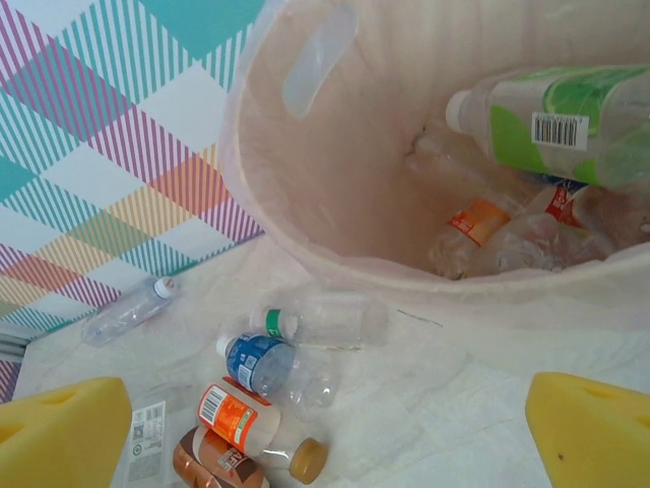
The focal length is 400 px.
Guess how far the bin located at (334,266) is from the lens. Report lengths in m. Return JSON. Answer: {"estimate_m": 0.138}
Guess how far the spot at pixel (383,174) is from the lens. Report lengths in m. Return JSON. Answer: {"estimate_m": 0.356}
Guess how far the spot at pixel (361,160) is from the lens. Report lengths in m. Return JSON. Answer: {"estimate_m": 0.331}
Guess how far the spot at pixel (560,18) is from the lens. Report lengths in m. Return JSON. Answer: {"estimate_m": 0.278}
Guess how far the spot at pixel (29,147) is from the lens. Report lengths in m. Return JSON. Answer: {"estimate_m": 0.450}
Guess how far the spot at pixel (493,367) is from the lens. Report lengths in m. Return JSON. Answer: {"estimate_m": 0.373}
